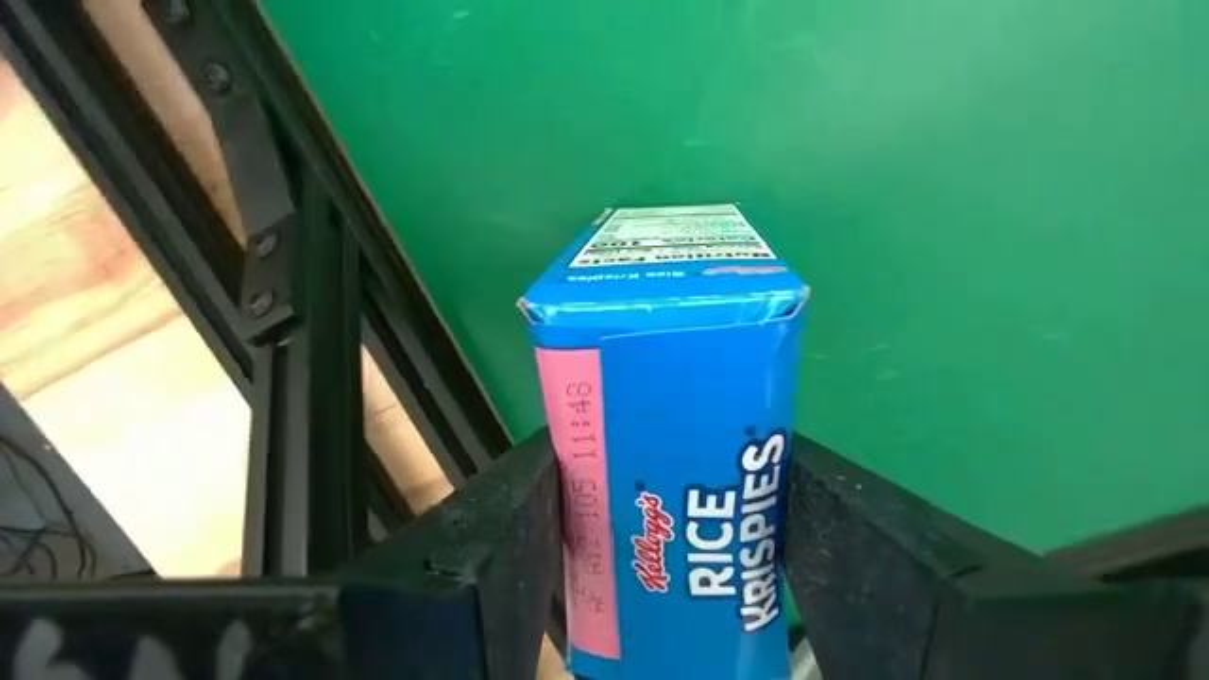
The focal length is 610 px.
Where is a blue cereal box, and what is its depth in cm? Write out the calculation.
Position in the image: (662, 308)
Opposite edges: (554, 442), (788, 442)
Size in the image = 788 - 554 = 234 px
Actual size ~ 3.7 cm
Distance = focal length * actual size / size in the image = 610 * 3.7 / 234 = 9.6 cm
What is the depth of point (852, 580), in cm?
7.5
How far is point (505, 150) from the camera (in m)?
0.207
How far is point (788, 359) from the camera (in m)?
0.092
